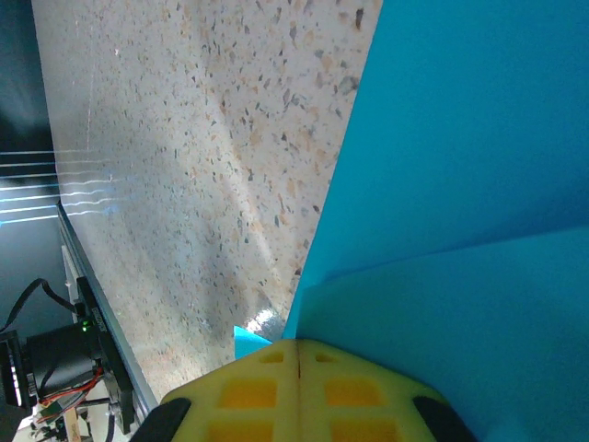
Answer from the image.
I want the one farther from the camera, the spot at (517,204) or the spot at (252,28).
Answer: the spot at (252,28)
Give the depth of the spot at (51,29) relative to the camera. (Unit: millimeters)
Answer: 348 millimeters
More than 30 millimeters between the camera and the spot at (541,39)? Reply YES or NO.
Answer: YES
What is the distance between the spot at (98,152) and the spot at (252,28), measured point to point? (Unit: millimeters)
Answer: 225 millimeters
